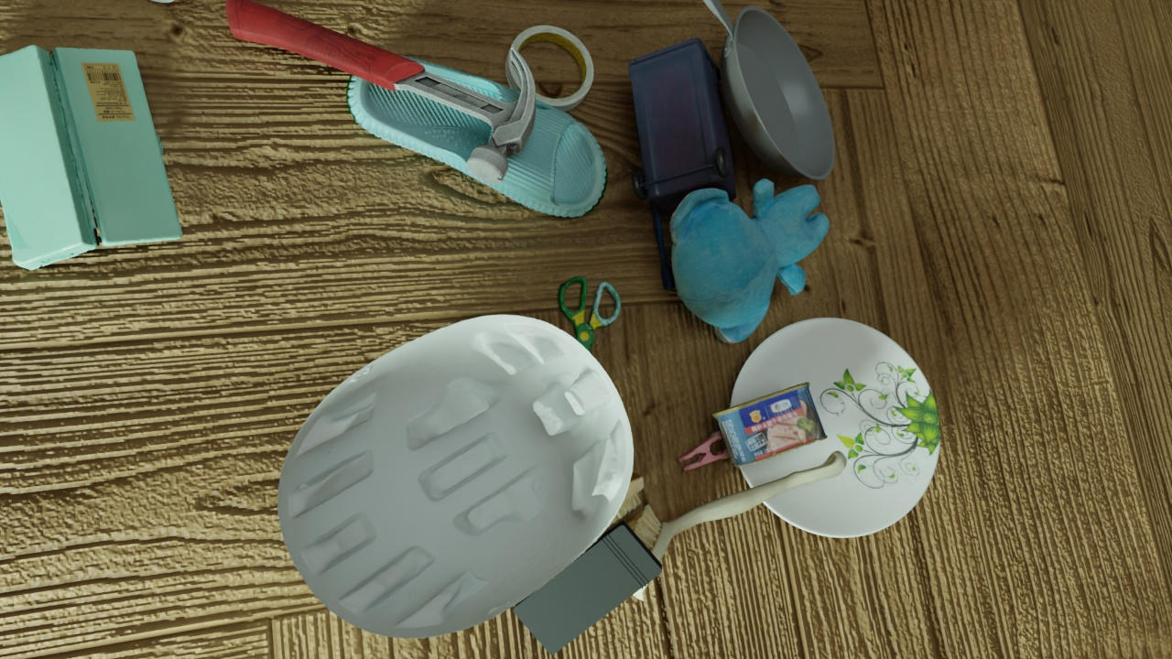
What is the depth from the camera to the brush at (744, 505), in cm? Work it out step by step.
Edge pixels: (653, 545), (844, 455)
Real size across the line of sight ~ 20.5 cm
Size in pixels = sqrt((844 - 653)**2 + (545 - 455)**2) = 211 px
Focal length ~ 840 px
Distance = focal length * real size / size in pixels = 840 * 20.5 / 211 = 81.6 cm
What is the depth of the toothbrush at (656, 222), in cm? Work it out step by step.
Edge pixels: (637, 169), (674, 289)
Real size across the line of sight ~ 13.5 cm
Size in pixels = sqrt((674 - 637)**2 + (289 - 169)**2) = 126 px
Distance = focal length * real size / size in pixels = 840 * 13.5 / 126 = 90.0 cm
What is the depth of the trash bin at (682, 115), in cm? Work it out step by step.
Edge pixels: (652, 52), (672, 211)
Real size across the line of sight ~ 16.6 cm
Size in pixels = sqrt((672 - 652)**2 + (211 - 52)**2) = 160 px
Distance = focal length * real size / size in pixels = 840 * 16.6 / 160 = 87.2 cm
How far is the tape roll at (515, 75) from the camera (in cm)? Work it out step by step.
Edge pixels: (505, 68), (594, 68)
Real size across the line of sight ~ 9.5 cm
Size in pixels = 594 - 505 = 89 px
Distance = focal length * real size / size in pixels = 840 * 9.5 / 89 = 89.7 cm
